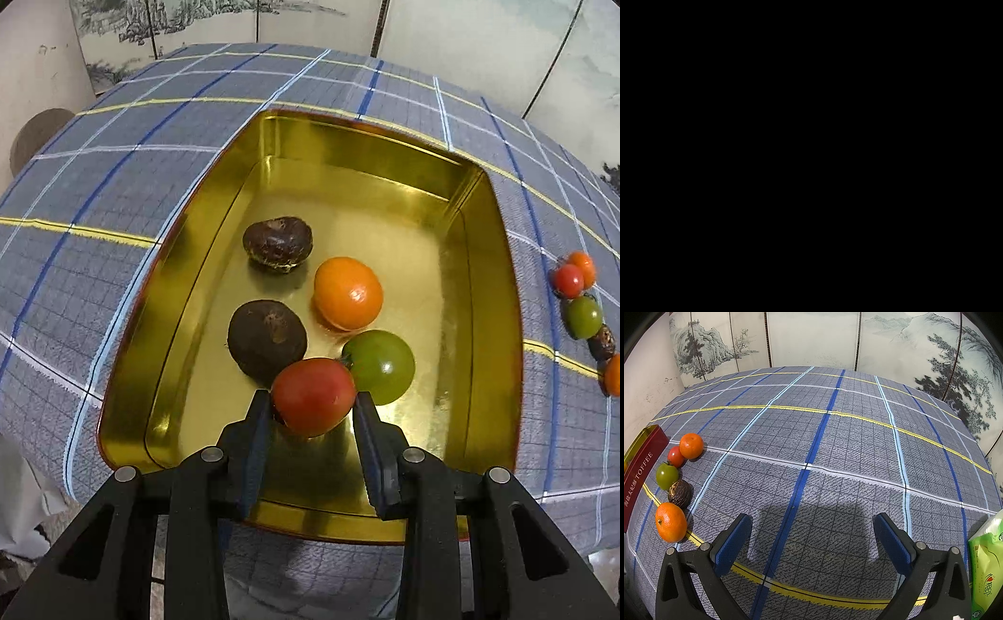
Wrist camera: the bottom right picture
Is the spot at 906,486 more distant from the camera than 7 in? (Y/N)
N

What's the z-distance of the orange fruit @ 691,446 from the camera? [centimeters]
13.8 cm

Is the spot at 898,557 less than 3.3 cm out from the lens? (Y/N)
N

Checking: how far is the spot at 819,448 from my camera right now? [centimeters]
15.8 cm

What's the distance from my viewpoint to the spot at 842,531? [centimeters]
10.6 cm

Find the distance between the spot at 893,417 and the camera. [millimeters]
207 mm

